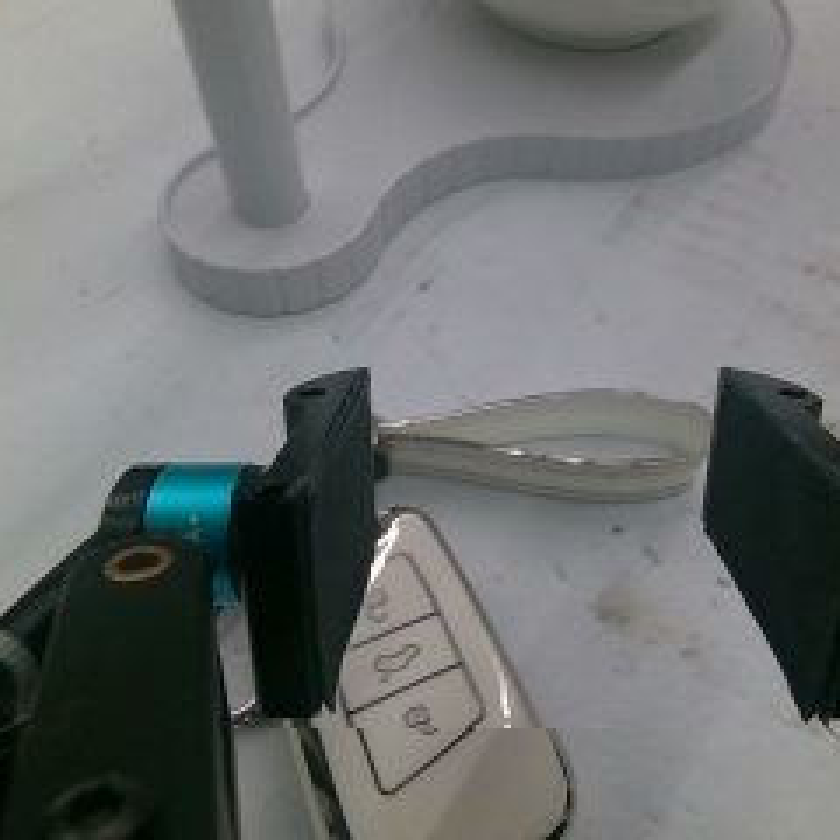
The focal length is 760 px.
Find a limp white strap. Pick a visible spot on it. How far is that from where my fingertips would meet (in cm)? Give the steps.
Where the fingertips would meet: pixel (541, 470), depth ≈ 11.4 cm
Limp white strap: pixel (467, 446), depth ≈ 16.6 cm
Ahead = object depth - fingertip depth = 16.6 - 11.4 = 5.2 cm
Right of the fingertips ≈ -1.2 cm
Down from the fingertips ≈ -0.2 cm
Straight-line distance = sqrt(ahead^2 + right^2 + down^2) = sqrt(5.2^2 + (-1.2)^2 + (-0.2)^2) = 5.3 cm
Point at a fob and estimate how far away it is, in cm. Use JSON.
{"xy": [432, 761], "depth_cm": 12.5}
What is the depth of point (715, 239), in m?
0.226
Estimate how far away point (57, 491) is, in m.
0.169
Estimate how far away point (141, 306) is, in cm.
20.0
